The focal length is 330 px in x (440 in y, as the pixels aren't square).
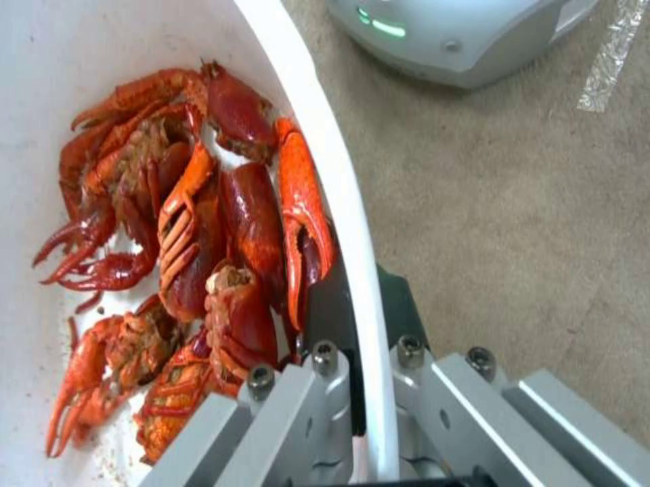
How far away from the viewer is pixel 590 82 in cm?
60.4

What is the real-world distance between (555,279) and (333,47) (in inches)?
23.43

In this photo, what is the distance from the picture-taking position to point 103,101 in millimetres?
185

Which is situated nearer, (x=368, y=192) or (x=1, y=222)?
(x=1, y=222)

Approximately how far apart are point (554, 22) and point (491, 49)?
0.315 ft

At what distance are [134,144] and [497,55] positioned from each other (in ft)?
1.89

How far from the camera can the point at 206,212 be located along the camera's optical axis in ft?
0.54

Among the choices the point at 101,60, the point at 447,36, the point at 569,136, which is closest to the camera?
the point at 101,60

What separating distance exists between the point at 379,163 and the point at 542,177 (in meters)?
0.32

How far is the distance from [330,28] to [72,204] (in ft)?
2.29

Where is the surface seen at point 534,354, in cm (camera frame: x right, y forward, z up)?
(40.7, 63.8, -16.0)

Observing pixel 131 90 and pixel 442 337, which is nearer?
pixel 131 90

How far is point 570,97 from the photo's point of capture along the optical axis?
615 mm

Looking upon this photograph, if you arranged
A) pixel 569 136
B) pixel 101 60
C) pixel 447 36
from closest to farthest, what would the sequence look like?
pixel 101 60 → pixel 447 36 → pixel 569 136

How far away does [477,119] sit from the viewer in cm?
66.7

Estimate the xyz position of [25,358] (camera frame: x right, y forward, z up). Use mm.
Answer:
(-178, 194, -50)

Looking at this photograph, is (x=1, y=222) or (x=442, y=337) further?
(x=442, y=337)

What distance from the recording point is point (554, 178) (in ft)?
2.05

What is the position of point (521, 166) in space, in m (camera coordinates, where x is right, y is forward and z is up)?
(0.383, 0.642, 0.115)

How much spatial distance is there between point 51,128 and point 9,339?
3.75 inches

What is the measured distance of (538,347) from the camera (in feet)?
2.09

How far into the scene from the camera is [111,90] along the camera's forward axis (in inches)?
7.23

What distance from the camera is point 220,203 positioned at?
16.7 cm
